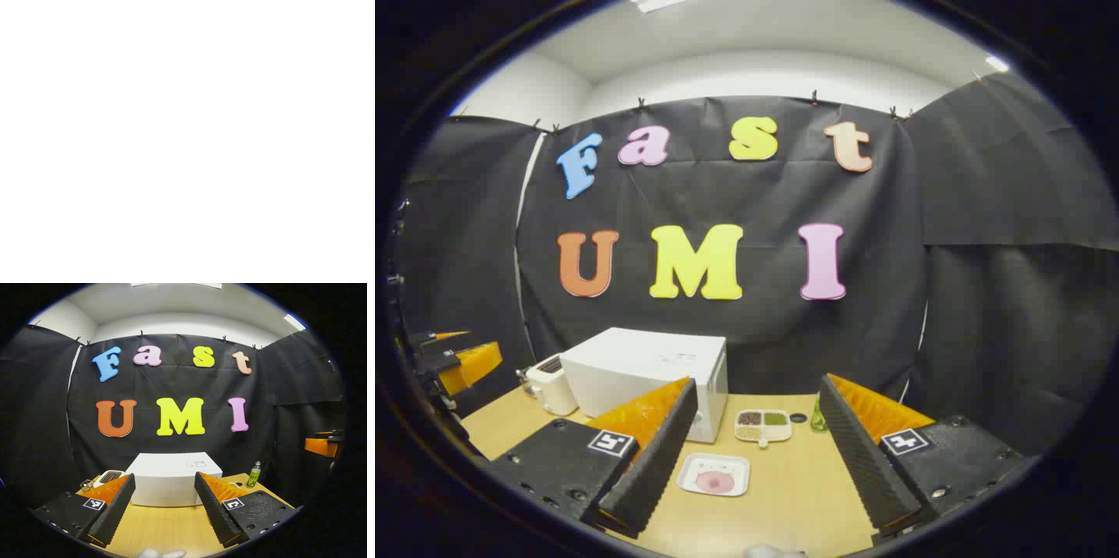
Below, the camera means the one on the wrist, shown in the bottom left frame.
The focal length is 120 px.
Behind the white microwave oven at (x=169, y=481), at a greater camera distance, sits the spot at pixel (x=78, y=414), by 214 mm.
Measured from the camera, the green bottle at (x=254, y=475) is 512 mm away.
The toaster at (x=109, y=477) lies at roughly 426 mm from the camera.
